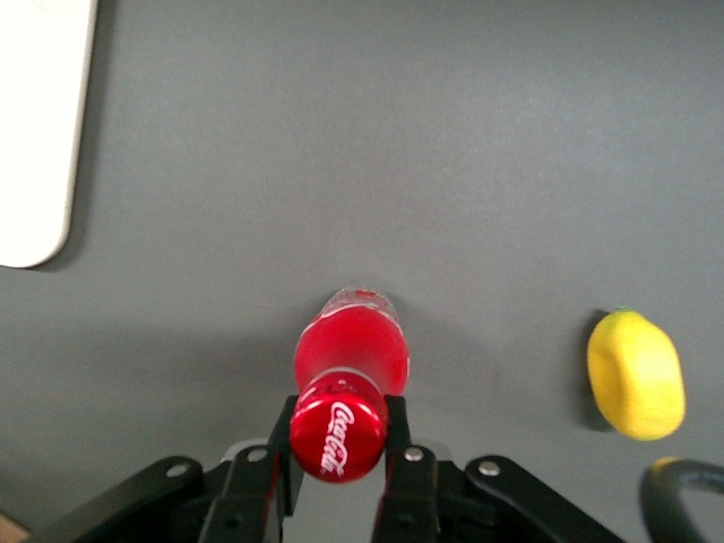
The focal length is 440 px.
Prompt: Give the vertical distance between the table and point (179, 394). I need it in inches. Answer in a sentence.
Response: It's 0.0 inches up.

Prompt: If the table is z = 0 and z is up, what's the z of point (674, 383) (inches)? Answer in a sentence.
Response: It's 2.0 inches up.

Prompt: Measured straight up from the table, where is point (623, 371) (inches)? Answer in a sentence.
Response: Its height is 1.7 inches.

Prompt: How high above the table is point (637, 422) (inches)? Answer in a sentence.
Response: Its height is 1.8 inches.

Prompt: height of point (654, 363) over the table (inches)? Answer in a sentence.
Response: It's 1.9 inches up.

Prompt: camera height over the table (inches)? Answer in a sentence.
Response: The camera is at 12.4 inches.

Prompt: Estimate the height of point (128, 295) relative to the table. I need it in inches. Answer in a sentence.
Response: Its height is 0.0 inches.

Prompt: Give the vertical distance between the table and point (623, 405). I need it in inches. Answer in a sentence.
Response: It's 1.7 inches up.

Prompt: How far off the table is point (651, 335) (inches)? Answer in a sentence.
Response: It's 1.6 inches up.

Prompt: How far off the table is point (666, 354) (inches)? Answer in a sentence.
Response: It's 1.9 inches up.

